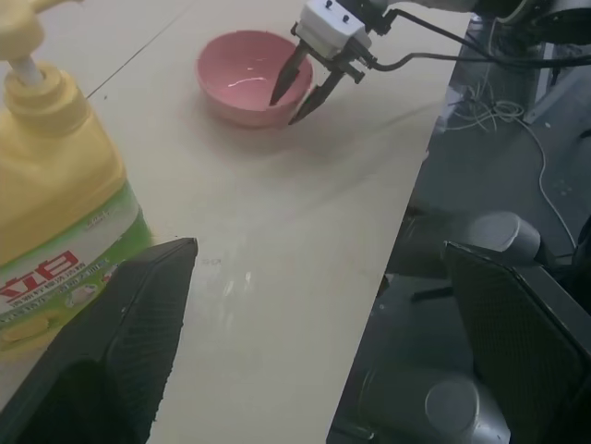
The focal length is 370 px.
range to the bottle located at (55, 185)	17.9 cm
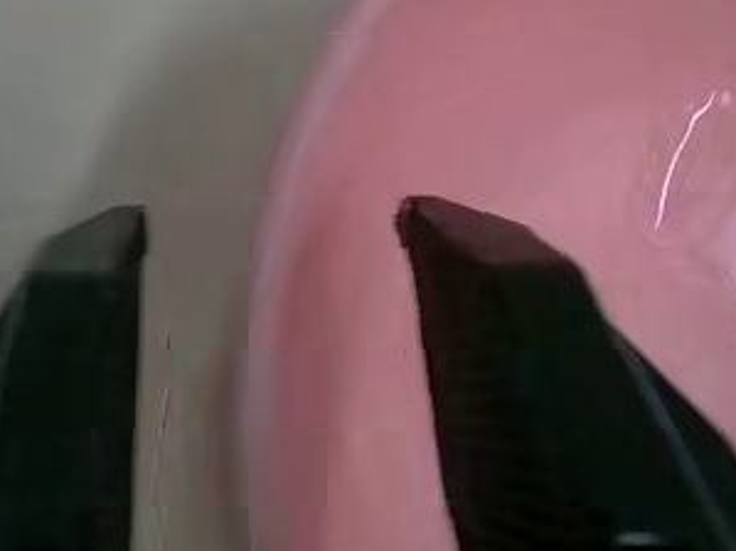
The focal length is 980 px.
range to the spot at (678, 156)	14.6 cm
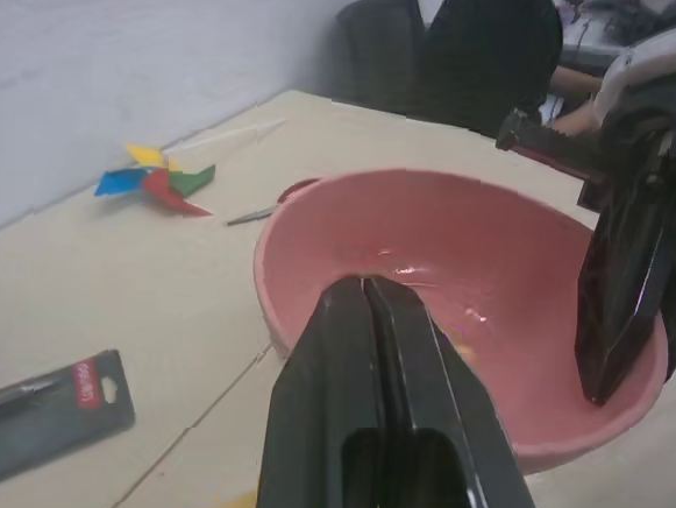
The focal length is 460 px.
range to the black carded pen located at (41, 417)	35.6 cm
